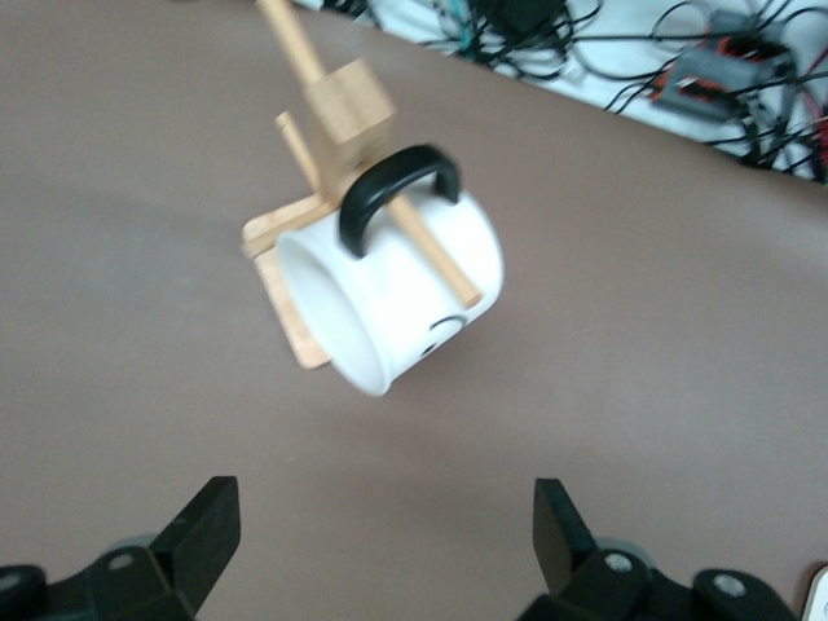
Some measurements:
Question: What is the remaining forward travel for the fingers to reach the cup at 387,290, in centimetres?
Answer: That'd be 6.7 centimetres.

